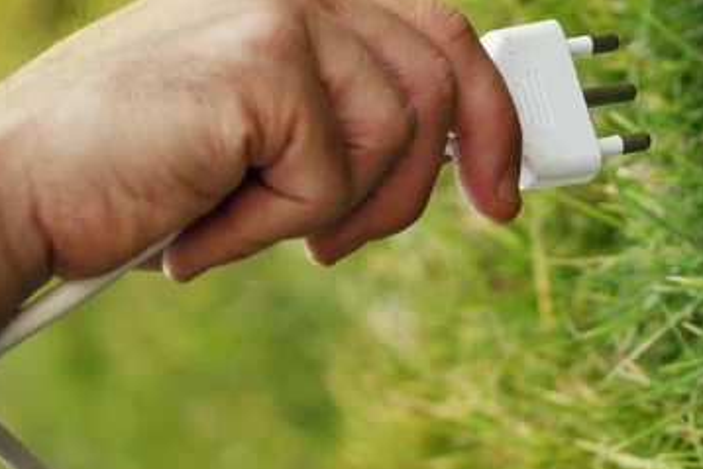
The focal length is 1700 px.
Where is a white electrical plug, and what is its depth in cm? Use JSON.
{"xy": [558, 103], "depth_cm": 37.2}
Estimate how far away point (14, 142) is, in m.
0.330
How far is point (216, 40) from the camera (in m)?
0.330
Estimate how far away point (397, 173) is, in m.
0.346
